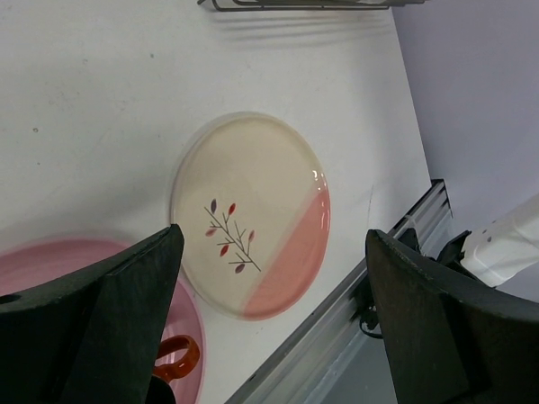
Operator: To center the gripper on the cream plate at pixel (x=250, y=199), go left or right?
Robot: Left
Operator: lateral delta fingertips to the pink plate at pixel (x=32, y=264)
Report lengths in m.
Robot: 0.155 m to the left
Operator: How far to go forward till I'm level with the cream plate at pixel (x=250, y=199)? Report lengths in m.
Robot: 0.143 m
